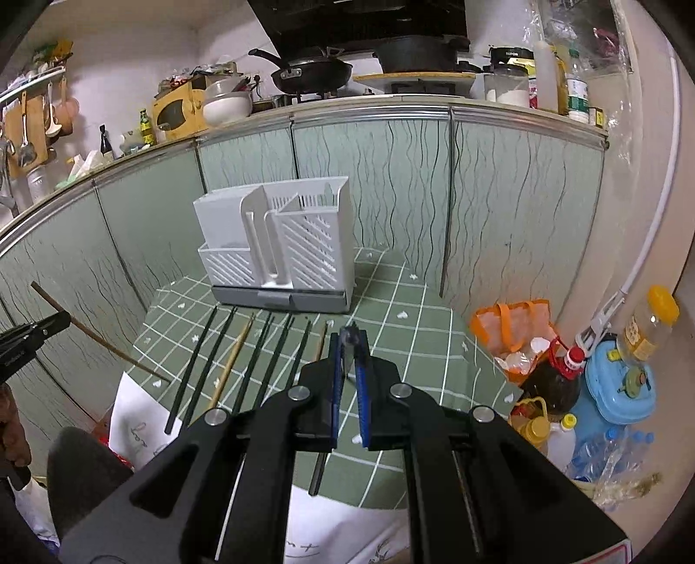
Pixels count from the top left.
How far is the surface at (x=171, y=370) from where the picture was taken (cm)?

31.7 cm

How far is the surface at (x=398, y=340) from where the picture was taken (cm)?

34.7 cm

How far is the surface at (x=384, y=231) from where the picture was taken (cm)?

77.2 cm

How far is the surface at (x=543, y=352) from where the picture was taken (cm)?

46.9 cm

